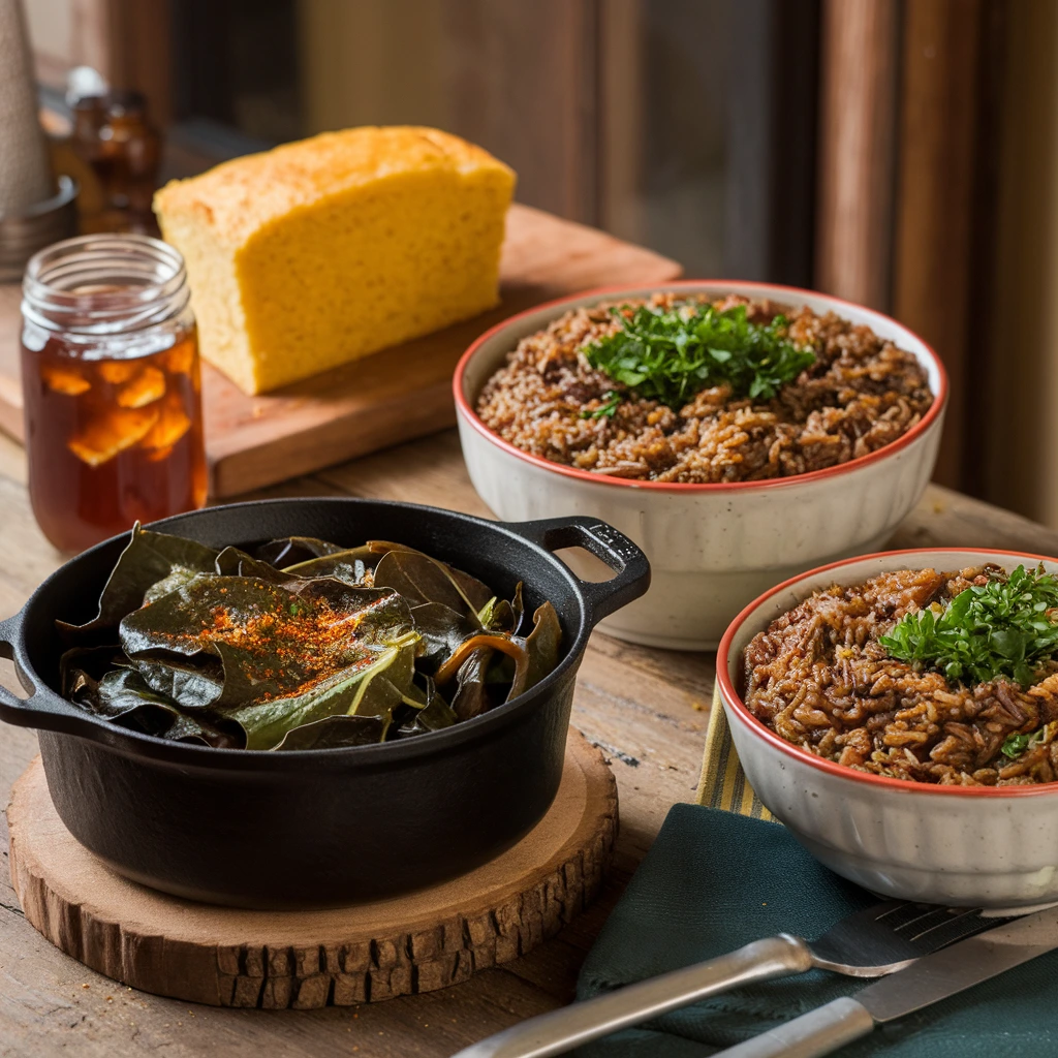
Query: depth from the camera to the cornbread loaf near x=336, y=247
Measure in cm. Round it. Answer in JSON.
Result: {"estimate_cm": 123}
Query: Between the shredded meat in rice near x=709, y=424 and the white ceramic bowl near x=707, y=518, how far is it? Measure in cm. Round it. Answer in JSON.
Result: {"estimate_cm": 5}
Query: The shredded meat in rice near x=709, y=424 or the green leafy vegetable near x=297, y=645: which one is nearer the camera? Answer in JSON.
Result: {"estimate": "green leafy vegetable"}
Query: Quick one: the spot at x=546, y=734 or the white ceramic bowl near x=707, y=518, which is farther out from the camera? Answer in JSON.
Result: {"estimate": "white ceramic bowl near x=707, y=518"}
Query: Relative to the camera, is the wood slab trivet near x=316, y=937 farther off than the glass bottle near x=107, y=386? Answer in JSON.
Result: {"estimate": false}
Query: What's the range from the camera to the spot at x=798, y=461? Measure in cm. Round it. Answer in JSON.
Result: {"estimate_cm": 99}
